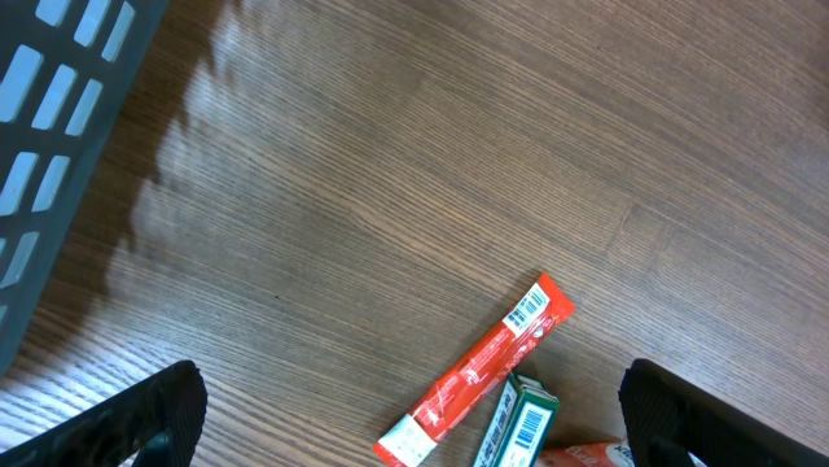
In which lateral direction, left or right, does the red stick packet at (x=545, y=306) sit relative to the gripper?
right
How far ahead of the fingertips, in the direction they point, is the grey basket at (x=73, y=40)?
101 mm
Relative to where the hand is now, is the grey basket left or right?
left
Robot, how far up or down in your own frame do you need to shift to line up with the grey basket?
up: 69 mm
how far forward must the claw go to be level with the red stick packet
153 mm
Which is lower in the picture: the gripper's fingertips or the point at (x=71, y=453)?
the point at (x=71, y=453)
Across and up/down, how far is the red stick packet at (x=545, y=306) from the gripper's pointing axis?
right: 85 mm; down: 89 mm
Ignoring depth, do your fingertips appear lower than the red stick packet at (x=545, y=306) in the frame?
yes
